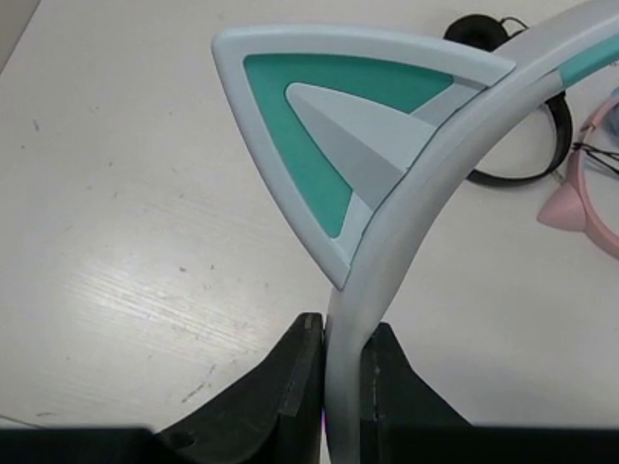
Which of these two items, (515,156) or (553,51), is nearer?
(553,51)

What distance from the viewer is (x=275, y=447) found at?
0.232 feet

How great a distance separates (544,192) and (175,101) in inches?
14.96

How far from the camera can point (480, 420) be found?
543mm

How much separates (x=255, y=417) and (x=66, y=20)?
597mm

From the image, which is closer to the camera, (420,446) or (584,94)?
(420,446)

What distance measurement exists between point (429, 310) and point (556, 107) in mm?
256

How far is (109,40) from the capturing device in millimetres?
594

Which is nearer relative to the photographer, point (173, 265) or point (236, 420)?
point (236, 420)

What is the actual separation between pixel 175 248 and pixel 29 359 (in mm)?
148

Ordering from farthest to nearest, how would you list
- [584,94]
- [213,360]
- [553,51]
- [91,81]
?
1. [584,94]
2. [91,81]
3. [213,360]
4. [553,51]

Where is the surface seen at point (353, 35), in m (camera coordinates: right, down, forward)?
(0.008, -0.035, 0.108)

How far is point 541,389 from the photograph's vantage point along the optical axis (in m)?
0.558

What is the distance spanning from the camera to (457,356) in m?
0.557

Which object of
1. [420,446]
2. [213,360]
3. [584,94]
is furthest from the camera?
[584,94]

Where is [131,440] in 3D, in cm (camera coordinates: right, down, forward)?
(-1.0, 1.2, 3.5)

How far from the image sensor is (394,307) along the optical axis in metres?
0.561

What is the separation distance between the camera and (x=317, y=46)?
0.355 ft

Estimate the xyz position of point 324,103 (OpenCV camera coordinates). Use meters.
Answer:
(0.003, -0.023, 0.110)

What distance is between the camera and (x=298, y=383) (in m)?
0.099

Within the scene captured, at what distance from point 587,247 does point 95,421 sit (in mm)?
496

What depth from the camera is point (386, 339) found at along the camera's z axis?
123 millimetres
